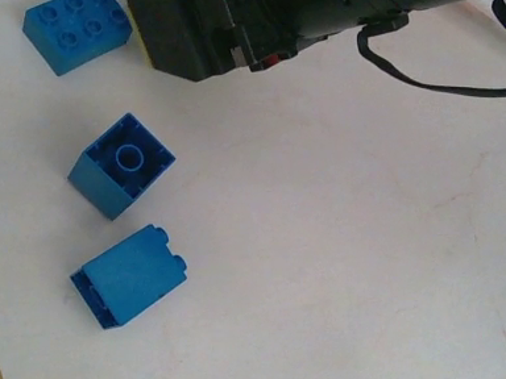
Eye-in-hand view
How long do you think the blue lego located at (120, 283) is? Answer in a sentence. The true length of the blue lego located at (120, 283), not its pixel size, is 0.046m.
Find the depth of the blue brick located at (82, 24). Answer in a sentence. Looking through the camera, the blue brick located at (82, 24) is about 0.271m away.
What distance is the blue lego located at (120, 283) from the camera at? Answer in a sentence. In camera coordinates, the blue lego located at (120, 283) has a depth of 0.229m.
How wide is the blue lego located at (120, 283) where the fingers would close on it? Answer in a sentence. A grasp on the blue lego located at (120, 283) requires a jaw opening of about 0.031m.
